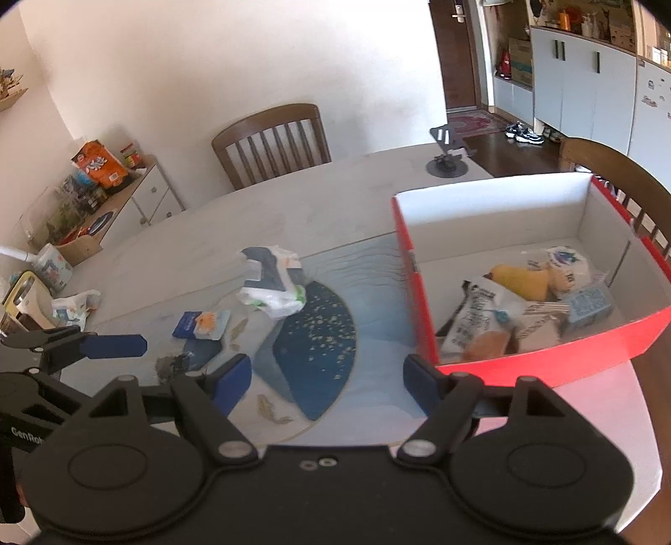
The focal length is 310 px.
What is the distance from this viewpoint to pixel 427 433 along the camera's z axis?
61mm

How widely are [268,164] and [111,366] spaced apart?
1.074m

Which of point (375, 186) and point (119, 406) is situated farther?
point (375, 186)

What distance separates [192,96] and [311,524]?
4.473ft

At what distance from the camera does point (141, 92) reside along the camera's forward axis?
0.921 meters

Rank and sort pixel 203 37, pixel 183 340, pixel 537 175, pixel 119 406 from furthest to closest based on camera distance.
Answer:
pixel 203 37, pixel 183 340, pixel 537 175, pixel 119 406

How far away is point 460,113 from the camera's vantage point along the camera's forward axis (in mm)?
2499

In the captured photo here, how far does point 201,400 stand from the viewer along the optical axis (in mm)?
78

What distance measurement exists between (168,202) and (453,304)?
4.233ft

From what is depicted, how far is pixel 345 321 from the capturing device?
373 mm

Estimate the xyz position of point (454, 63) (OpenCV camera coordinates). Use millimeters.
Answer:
(1198, -2115, 2226)

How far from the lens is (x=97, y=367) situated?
428 mm

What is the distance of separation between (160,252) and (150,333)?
0.231m

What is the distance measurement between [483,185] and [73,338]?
42.2 cm

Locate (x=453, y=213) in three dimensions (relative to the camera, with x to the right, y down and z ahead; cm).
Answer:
(14.7, -8.7, 34.1)

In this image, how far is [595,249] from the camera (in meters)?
0.304

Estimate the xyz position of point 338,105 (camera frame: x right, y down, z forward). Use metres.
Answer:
(0.042, -0.743, 1.131)

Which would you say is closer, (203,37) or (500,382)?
(500,382)

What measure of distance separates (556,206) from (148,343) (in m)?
0.626

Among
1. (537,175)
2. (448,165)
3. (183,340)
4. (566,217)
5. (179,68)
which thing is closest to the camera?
(537,175)

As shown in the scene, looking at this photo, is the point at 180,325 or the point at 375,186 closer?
the point at 180,325

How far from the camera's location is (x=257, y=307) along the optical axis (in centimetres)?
42.4

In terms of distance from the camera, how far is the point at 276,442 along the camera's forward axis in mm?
289
